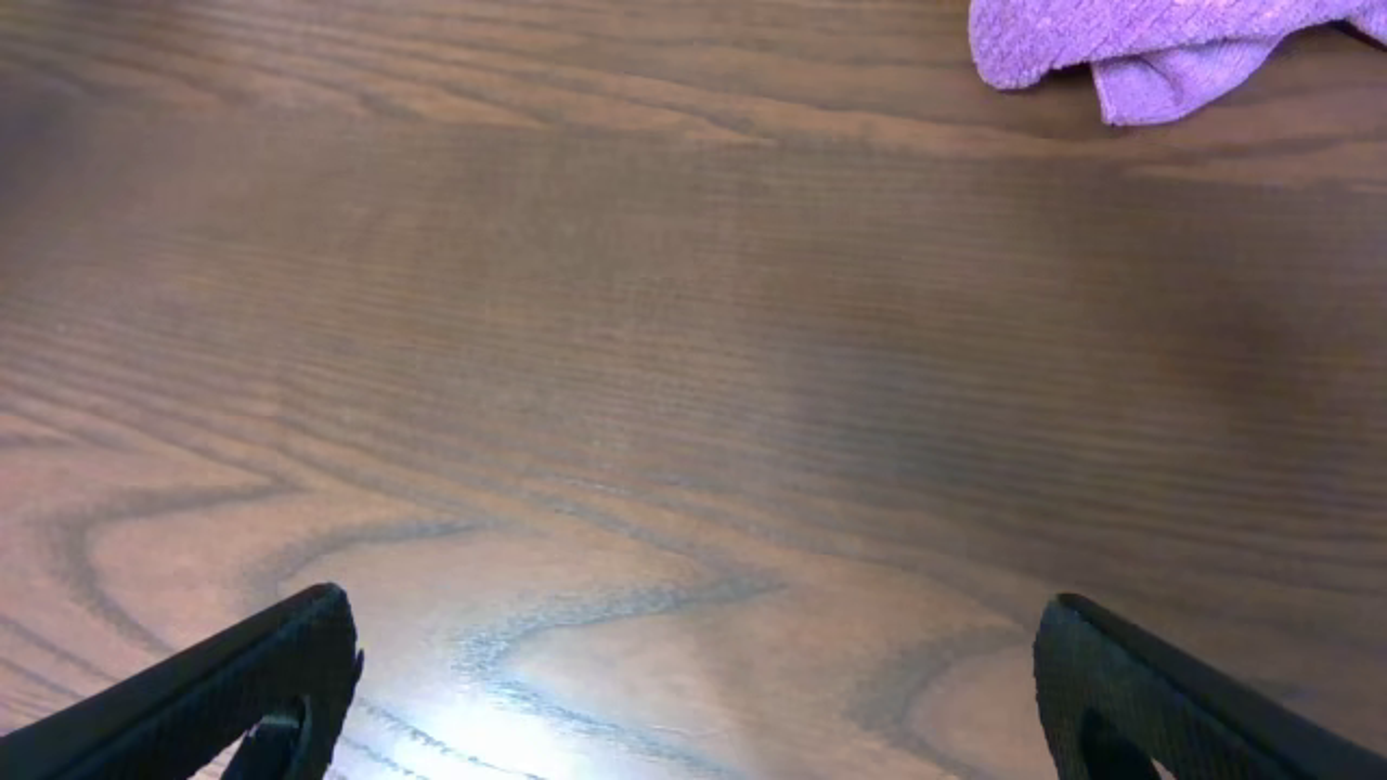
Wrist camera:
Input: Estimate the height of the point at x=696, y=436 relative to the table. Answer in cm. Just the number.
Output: 0.0
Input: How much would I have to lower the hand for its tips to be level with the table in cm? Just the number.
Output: 15.6
